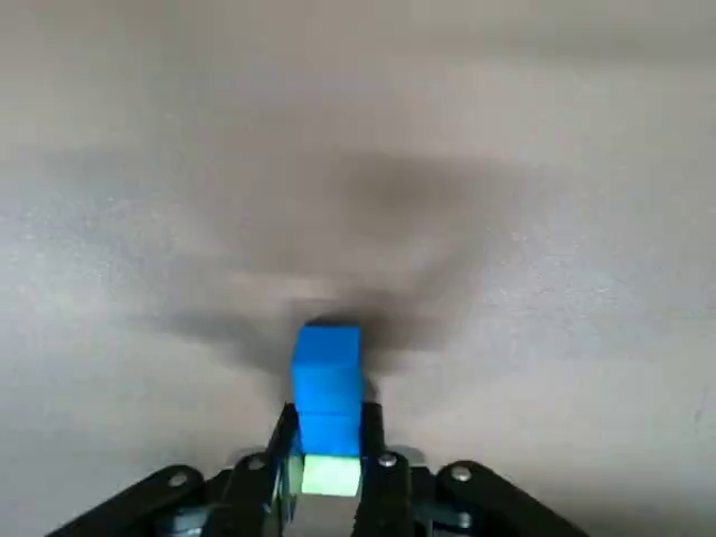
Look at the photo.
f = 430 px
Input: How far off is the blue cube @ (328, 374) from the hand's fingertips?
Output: Looks like 1.8 inches.
